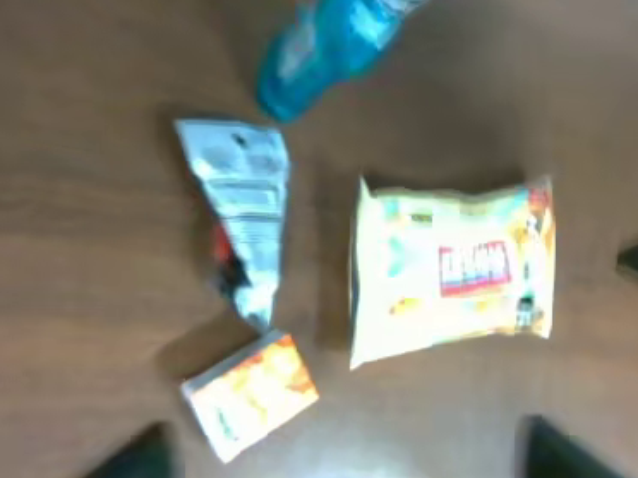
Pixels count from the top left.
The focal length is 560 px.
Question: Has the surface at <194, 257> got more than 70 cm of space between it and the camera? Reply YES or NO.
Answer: NO.

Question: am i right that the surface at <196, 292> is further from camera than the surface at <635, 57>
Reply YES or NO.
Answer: NO.

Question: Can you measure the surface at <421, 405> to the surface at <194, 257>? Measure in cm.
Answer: 21.5

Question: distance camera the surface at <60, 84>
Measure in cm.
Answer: 34.4

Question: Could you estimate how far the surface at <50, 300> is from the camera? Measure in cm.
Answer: 33.2

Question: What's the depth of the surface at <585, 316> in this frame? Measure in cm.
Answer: 53.6

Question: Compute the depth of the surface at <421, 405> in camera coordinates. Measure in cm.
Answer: 44.1

